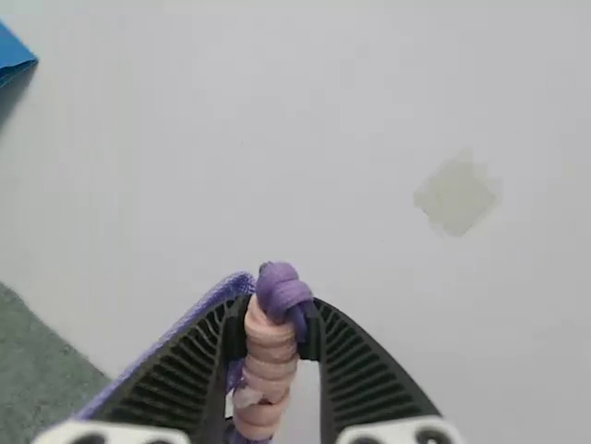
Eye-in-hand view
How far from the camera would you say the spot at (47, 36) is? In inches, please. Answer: The camera is 16.3 inches from the spot at (47, 36).
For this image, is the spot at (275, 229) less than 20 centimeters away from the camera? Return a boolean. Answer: false
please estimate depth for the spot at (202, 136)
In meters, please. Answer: About 0.401 meters.
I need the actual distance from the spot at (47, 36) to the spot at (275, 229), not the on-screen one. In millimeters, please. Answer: Roughly 300 millimeters.
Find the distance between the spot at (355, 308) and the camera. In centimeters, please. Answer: 39.3 centimeters from the camera.
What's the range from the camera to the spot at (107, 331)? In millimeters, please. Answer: It's 434 millimeters away.
